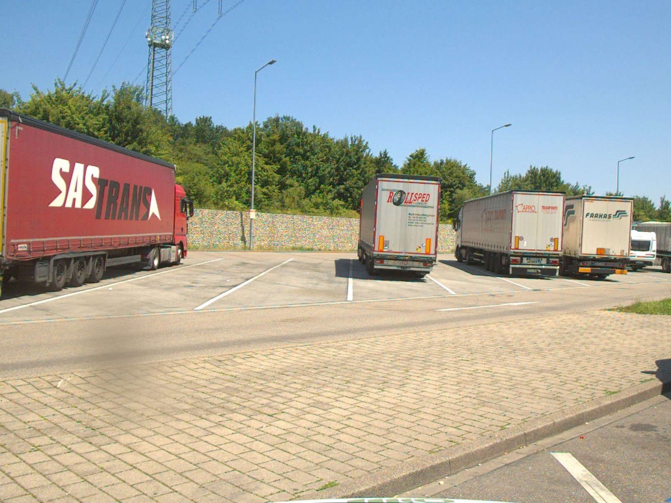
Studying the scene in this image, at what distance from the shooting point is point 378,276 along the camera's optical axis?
92.9 feet

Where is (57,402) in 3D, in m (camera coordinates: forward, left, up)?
(5.82, 2.34, -1.21)

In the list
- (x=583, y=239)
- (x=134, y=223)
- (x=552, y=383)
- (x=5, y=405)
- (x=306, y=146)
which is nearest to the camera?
(x=5, y=405)

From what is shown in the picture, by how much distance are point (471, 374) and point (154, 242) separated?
20.1 metres

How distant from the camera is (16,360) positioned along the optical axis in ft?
27.9

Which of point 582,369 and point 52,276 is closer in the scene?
point 582,369

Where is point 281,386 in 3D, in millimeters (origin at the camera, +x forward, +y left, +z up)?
(6676, 527, -1258)

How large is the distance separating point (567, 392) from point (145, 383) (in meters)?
4.22

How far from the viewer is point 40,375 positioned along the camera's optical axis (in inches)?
297

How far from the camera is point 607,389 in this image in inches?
274

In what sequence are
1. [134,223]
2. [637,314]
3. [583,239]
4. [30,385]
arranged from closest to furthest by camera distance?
[30,385], [637,314], [134,223], [583,239]

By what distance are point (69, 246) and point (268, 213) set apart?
32.2 metres

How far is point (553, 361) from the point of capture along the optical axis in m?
8.41

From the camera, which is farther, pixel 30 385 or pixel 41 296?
pixel 41 296

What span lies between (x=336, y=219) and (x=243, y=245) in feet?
31.9

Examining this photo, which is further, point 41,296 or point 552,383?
point 41,296

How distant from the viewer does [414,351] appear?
888 centimetres

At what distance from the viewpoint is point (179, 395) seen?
20.7ft

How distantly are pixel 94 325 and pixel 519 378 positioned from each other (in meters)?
8.17

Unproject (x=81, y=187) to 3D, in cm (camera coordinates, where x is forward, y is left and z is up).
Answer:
(1884, 694, 166)

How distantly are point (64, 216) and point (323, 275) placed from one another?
1218 cm

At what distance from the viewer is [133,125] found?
45.7m

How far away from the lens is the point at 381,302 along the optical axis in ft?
60.9
